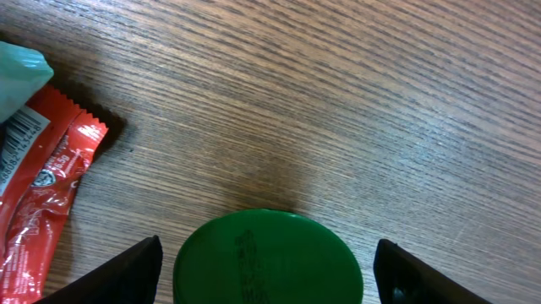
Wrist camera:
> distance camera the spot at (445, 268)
6.0 inches.
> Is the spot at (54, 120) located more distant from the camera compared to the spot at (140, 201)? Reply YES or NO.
NO.
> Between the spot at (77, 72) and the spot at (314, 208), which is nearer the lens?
The spot at (77, 72).
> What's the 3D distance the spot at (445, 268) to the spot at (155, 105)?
6.8 inches.
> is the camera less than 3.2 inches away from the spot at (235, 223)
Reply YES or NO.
NO.
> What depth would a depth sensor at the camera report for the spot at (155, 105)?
4.3 inches.
